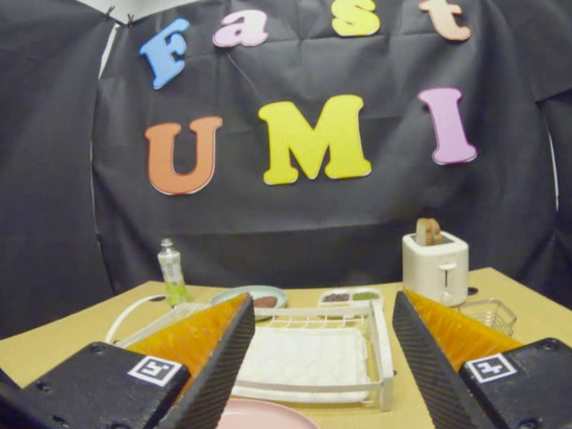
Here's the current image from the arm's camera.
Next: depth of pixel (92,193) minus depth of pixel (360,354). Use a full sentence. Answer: The depth gap between pixel (360,354) and the farther pixel (92,193) is 561 millimeters.
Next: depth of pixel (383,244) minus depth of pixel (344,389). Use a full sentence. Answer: The depth gap between pixel (344,389) and the farther pixel (383,244) is 630 millimeters.
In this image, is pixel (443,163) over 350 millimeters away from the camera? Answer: yes
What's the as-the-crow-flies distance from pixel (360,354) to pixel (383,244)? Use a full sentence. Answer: The actual distance between pixel (360,354) and pixel (383,244) is close to 524 millimeters.
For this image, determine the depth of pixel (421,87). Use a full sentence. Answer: In camera coordinates, pixel (421,87) has a depth of 821 millimeters.
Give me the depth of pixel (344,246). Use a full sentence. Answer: The camera is separated from pixel (344,246) by 904 millimeters.
